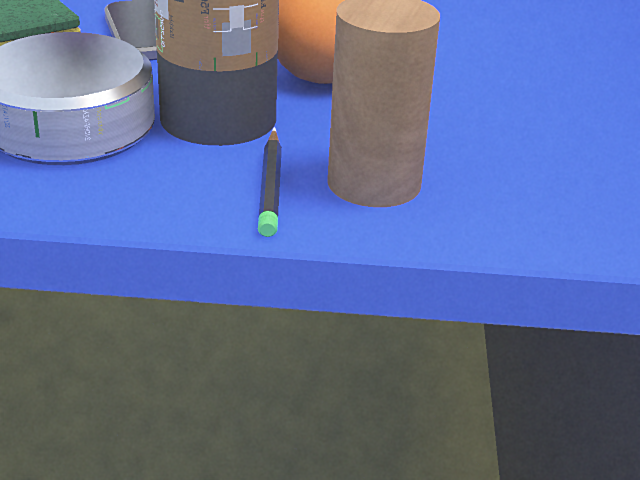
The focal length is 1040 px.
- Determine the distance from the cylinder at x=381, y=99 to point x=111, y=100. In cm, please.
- Roughly 12.9cm.
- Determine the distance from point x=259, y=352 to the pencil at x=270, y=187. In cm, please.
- Roughly 138.4cm.
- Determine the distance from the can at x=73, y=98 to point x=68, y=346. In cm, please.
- Roughly 141.0cm.
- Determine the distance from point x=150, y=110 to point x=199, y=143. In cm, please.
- Roughly 2.9cm.
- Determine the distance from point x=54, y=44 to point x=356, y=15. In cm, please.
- Roughly 17.0cm.
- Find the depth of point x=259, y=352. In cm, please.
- Roughly 183.3cm.
